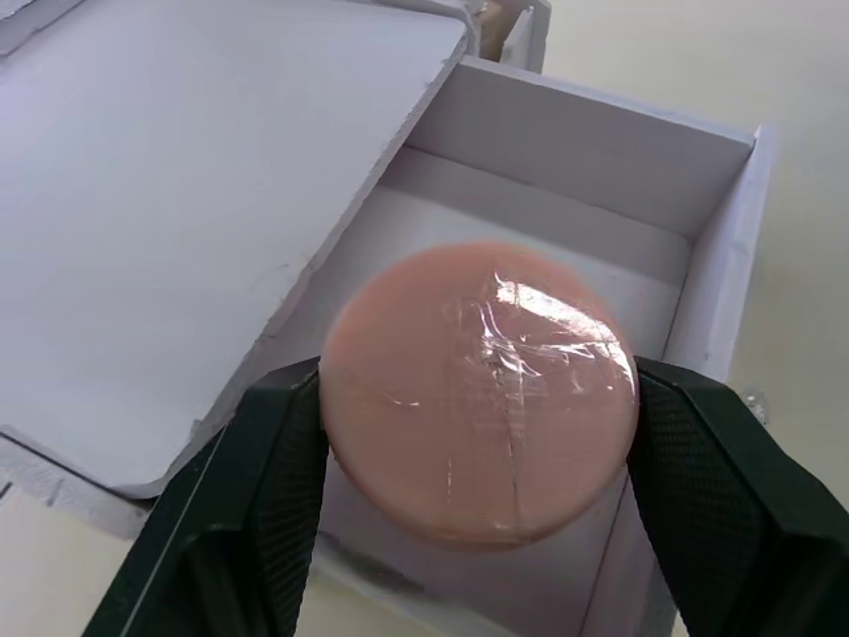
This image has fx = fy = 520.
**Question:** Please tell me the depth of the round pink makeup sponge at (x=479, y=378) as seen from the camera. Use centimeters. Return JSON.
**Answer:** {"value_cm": 8.1}

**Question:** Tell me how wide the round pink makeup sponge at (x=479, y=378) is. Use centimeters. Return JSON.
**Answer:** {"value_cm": 4.9}

